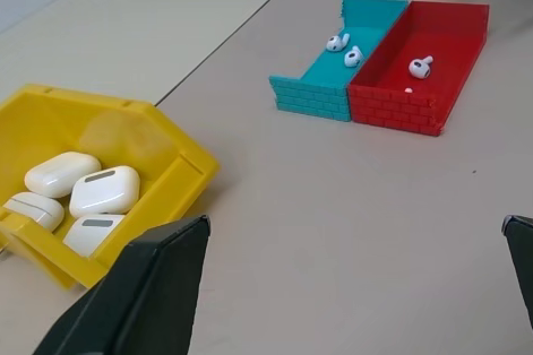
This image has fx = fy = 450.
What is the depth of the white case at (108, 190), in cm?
32.9
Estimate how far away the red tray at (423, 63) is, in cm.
38.6
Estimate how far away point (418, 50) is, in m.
0.40
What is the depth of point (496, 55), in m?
0.38
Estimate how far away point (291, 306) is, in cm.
25.5
